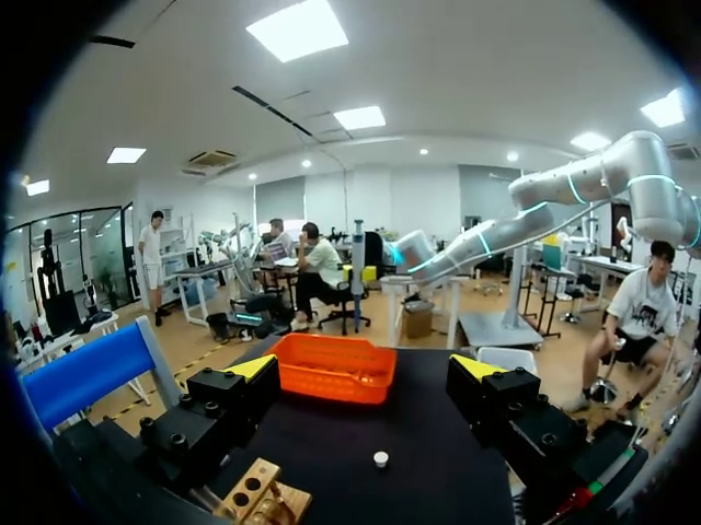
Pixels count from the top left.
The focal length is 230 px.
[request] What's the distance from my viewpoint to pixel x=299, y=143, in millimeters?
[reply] 3415 mm
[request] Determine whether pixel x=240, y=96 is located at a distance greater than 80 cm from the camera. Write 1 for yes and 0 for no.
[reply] 1
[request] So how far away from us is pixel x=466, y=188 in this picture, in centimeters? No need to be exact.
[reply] 469 cm
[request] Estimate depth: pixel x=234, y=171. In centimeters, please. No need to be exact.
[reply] 384 cm
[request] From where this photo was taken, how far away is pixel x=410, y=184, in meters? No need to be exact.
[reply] 4.91 m
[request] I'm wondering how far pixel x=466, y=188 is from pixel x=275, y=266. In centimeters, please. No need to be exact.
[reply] 445 cm
